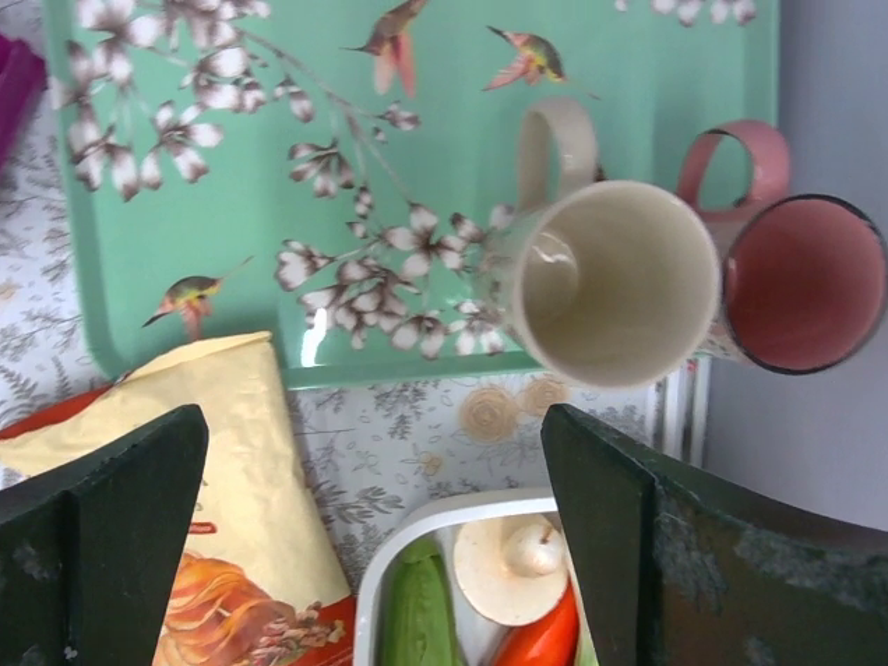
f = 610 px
fingers to the cream mug at pixel [613, 279] how far

Approximately 24 centimetres.

Tell me the distance from the viewpoint to the green flowered tray at pixel [240, 210].

About 39 centimetres.

Tell me the sideways offset of the pink mug at pixel [806, 279] relative to the end effector.

23 centimetres right or so.

To get my fingers lined up with the green flowered tray at pixel [240, 210], which way and how far do I move sideways?

About 9 centimetres left, I think.

How far must the end effector move forward until its tips are level with the pink mug at pixel [806, 279]?

About 15 centimetres, forward only.

